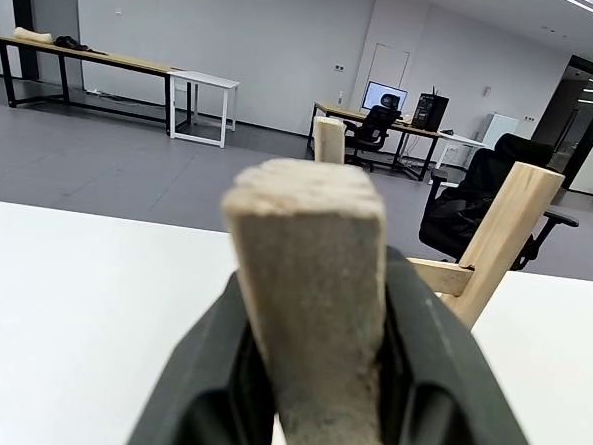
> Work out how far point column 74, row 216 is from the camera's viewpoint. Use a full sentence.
The camera is separated from point column 74, row 216 by 46.1 cm.
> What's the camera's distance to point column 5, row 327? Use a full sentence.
The estimated depth of point column 5, row 327 from the camera is 27.8 cm.
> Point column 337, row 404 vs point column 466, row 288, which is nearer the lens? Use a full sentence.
Looking at point column 337, row 404 and point column 466, row 288, the camera sits closer to point column 337, row 404.
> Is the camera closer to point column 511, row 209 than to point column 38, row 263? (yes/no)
Yes
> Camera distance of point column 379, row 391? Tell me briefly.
The scene depth at point column 379, row 391 is 6.2 cm.
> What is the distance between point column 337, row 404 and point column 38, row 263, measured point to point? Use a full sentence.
The distance separating point column 337, row 404 and point column 38, row 263 is roughly 43.2 cm.
